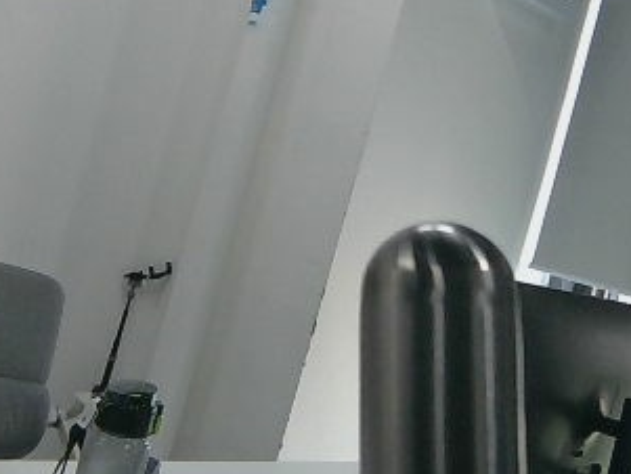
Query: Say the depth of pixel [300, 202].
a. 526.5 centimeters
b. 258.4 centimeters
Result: b. 258.4 centimeters
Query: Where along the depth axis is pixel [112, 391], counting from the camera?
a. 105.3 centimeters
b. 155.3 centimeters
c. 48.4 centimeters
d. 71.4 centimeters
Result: a. 105.3 centimeters
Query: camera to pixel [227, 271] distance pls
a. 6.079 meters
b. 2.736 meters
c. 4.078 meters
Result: b. 2.736 meters
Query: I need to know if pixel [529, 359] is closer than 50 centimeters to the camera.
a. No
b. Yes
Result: a. No
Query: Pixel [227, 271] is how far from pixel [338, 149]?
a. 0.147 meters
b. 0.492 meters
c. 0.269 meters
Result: b. 0.492 meters
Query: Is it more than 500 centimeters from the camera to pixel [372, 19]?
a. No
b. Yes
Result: a. No
